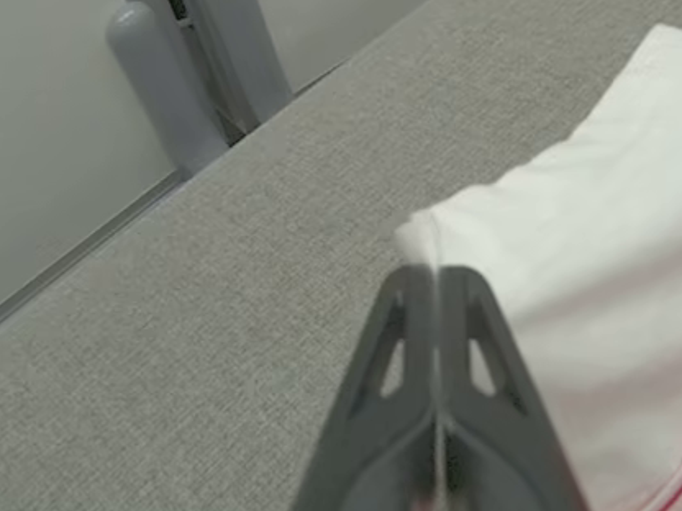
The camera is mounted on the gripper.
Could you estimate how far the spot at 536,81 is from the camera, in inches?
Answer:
12.2 in.
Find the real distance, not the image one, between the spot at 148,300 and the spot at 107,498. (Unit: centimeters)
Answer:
7.0 cm.
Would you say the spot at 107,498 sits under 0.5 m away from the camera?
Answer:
Yes.
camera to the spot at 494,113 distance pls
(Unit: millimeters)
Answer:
302 mm.
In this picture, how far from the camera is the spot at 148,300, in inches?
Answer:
11.3 in.
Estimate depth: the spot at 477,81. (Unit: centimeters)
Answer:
31.6 cm.
